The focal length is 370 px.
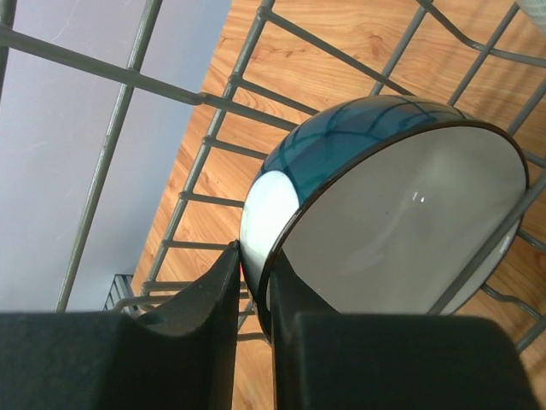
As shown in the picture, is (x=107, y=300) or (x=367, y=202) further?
(x=107, y=300)

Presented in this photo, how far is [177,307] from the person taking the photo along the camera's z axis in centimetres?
8.3

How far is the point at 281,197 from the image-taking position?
4.51 inches

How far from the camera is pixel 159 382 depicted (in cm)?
5.0

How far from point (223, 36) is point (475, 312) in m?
0.462

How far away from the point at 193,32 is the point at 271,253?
0.536m

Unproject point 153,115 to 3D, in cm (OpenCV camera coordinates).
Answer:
(-19.1, -14.3, 58.4)

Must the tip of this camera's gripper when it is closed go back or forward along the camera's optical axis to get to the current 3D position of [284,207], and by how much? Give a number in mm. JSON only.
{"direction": "back", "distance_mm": 38}

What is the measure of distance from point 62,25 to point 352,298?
0.518 metres

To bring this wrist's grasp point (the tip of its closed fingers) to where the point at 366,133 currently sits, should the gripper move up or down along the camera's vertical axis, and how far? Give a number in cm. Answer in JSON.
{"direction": "up", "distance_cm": 4.0}

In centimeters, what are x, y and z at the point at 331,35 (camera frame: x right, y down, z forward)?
(5.6, -16.1, 34.6)

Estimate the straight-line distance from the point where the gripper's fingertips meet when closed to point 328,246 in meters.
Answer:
0.031

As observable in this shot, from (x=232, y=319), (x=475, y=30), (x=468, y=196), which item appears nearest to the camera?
(x=232, y=319)

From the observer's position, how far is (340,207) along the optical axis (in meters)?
0.152

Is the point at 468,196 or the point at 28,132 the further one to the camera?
the point at 28,132

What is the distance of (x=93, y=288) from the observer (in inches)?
27.01

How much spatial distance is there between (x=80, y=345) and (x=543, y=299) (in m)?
0.230

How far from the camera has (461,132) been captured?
0.437 ft

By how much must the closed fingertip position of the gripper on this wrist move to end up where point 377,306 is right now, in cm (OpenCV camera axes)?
(5.6, 2.9, 2.4)

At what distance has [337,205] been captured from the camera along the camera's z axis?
15.2cm

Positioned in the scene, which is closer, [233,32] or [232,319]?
[232,319]

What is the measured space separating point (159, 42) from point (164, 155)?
0.587ft

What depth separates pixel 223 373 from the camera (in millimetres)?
90

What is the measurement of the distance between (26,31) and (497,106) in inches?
21.01

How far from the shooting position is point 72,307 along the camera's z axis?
26.92 inches

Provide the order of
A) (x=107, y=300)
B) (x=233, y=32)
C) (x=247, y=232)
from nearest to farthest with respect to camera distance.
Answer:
(x=247, y=232)
(x=233, y=32)
(x=107, y=300)

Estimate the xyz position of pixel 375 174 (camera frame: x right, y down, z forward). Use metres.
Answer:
(0.042, -0.012, 0.149)
